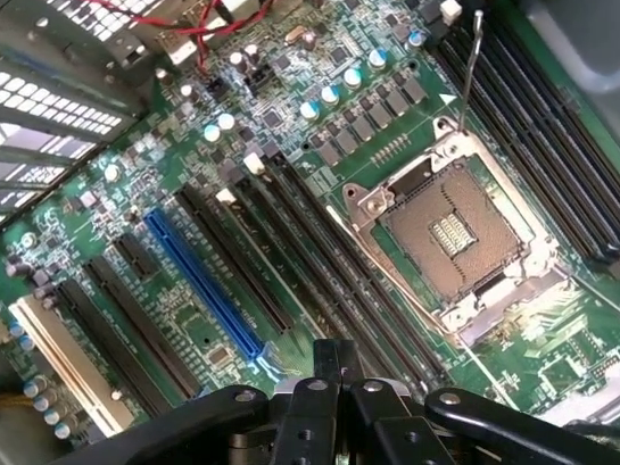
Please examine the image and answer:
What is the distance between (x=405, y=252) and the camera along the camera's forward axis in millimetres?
227

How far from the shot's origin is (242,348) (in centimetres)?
22.4

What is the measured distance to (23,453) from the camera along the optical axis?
0.728 feet

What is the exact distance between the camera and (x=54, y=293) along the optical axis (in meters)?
0.229

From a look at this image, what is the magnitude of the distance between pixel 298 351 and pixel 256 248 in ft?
0.192

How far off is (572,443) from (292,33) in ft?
0.664

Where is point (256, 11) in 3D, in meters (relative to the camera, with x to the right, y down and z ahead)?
(-0.026, -0.106, 0.212)

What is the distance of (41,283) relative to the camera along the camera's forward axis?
23.5 centimetres

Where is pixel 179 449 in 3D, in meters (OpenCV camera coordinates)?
(-0.026, 0.043, 0.087)

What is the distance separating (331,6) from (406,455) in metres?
0.209

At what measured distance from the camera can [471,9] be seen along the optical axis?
0.203m

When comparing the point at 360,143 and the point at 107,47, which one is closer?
the point at 107,47

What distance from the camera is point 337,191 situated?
228 mm

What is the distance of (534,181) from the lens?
0.721 feet

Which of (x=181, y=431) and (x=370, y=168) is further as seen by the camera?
(x=370, y=168)

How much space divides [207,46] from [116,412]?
0.192 meters

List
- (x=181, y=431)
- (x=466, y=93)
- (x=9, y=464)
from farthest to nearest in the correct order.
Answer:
(x=9, y=464) → (x=466, y=93) → (x=181, y=431)

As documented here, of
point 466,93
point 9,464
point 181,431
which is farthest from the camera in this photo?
point 9,464

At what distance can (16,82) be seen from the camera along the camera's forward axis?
0.463ft

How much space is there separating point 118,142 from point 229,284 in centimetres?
9.4

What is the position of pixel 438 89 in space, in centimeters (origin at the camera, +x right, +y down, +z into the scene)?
(6.4, -7.1, 22.3)

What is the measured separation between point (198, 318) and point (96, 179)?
0.300 ft

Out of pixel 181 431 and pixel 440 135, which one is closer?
pixel 181 431
